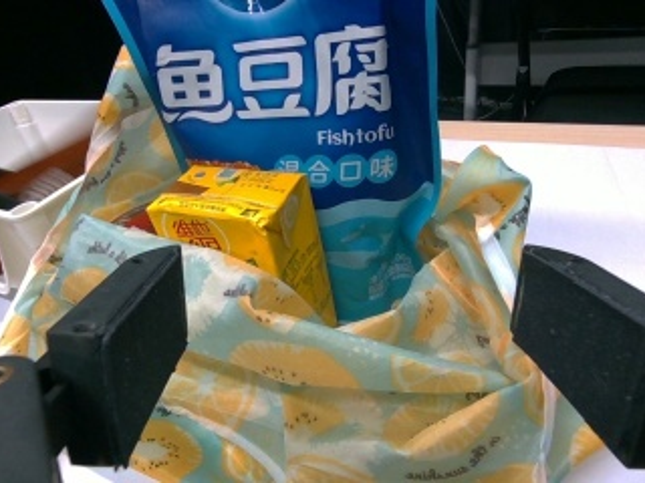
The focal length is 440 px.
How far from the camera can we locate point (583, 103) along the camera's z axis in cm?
96.0

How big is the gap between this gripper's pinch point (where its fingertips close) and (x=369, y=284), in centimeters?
13.8

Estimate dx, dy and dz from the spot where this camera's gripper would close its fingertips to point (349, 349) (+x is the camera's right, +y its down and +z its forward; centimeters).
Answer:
(0.4, 3.1, 4.0)

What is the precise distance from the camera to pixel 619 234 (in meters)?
0.297

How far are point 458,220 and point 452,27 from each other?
1.826 meters

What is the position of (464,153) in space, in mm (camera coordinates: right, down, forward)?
(131, -81, 410)

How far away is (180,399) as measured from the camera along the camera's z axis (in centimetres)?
19.5

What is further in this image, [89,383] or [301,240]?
[301,240]

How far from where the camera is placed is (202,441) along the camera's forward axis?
0.198 meters

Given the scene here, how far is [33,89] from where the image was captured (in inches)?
51.61

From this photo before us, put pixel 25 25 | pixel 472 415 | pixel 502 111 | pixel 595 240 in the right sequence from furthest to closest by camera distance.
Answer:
pixel 502 111
pixel 25 25
pixel 595 240
pixel 472 415

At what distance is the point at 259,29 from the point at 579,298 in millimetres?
178

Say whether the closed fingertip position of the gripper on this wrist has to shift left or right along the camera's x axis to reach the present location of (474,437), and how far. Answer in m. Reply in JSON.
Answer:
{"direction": "right", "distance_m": 0.046}

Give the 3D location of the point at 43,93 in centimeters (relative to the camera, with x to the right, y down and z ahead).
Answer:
(-88.0, -46.7, 134.4)

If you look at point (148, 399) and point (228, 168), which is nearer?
point (148, 399)

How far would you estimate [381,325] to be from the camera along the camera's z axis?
168mm

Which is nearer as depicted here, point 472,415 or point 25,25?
point 472,415

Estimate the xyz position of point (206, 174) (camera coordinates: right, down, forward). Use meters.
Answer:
(-0.056, -0.032, 0.208)

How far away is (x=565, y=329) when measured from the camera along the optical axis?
83mm

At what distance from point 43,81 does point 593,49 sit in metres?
1.725

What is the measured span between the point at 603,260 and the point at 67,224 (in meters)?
0.322

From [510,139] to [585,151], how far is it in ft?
0.266

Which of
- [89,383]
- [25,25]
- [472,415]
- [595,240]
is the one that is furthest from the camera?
[25,25]

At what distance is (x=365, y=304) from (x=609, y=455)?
0.130 metres

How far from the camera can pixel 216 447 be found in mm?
199

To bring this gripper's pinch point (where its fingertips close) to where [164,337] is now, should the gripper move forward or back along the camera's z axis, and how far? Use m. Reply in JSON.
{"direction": "back", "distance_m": 0.028}

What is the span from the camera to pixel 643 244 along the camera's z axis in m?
0.286
